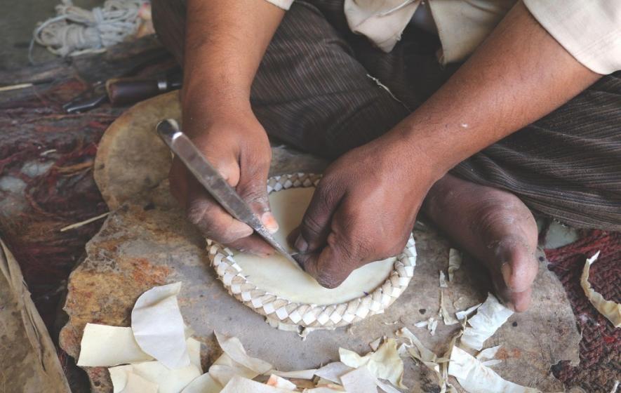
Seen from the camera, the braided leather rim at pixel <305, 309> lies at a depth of seventy-six centimetres.
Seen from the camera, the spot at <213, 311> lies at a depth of seventy-nine centimetres.
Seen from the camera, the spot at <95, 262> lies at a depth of eighty-two centimetres.
